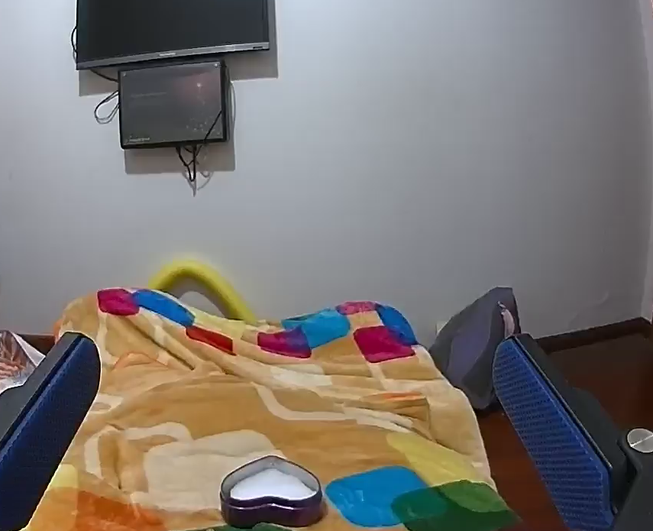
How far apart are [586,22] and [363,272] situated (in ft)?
4.63

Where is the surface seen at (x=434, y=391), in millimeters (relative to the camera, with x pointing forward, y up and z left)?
(782, -219, -187)

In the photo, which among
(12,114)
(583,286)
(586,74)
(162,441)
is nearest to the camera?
(162,441)

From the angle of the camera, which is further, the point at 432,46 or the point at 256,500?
the point at 432,46

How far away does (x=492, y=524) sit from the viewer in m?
0.40

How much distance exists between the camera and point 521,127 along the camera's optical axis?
1.66 m

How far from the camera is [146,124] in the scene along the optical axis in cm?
148.1

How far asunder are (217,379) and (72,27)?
59.71 inches

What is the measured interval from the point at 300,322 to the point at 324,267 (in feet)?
2.23

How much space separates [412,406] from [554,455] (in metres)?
0.67

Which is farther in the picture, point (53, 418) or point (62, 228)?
point (62, 228)

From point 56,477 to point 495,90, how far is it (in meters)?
1.76

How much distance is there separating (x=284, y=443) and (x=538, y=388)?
0.51 metres

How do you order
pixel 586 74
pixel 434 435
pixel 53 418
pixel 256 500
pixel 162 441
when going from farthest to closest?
pixel 586 74, pixel 434 435, pixel 162 441, pixel 256 500, pixel 53 418

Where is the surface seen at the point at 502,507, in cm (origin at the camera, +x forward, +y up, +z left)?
(43.1, -26.1, -18.8)

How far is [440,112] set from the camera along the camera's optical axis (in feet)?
5.32

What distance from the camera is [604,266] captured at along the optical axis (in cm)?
185.2

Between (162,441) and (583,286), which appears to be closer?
(162,441)

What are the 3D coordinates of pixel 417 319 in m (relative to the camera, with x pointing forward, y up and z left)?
(1.814, -0.214, -0.353)

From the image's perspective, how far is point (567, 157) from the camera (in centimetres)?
170.7

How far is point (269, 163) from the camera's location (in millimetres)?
1619

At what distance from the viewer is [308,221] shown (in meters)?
1.68

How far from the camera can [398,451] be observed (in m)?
0.54
